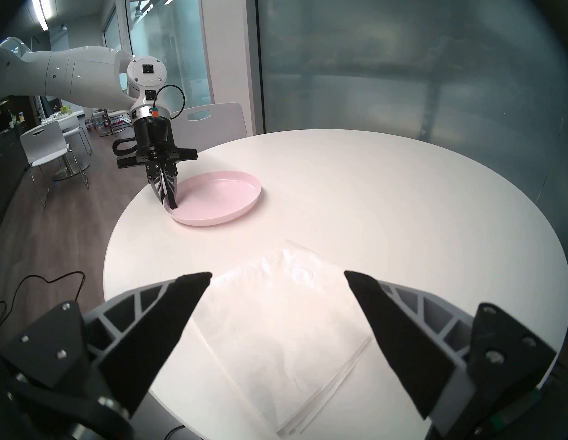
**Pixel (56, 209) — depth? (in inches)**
76 in.

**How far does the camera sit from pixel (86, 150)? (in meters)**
3.37 m.

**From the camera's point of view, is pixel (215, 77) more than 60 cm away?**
Yes.

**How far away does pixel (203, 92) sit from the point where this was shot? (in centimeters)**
190 cm.

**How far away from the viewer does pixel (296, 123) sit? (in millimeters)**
1226 mm.

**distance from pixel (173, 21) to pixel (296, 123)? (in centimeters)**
183 cm.

